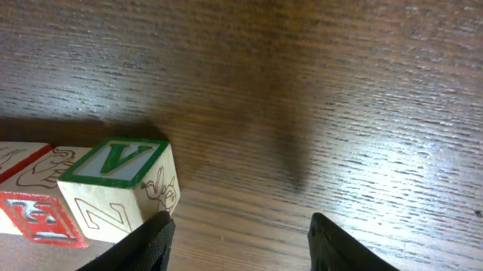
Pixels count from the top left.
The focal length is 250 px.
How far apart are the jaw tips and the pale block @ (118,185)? about 0.046 metres
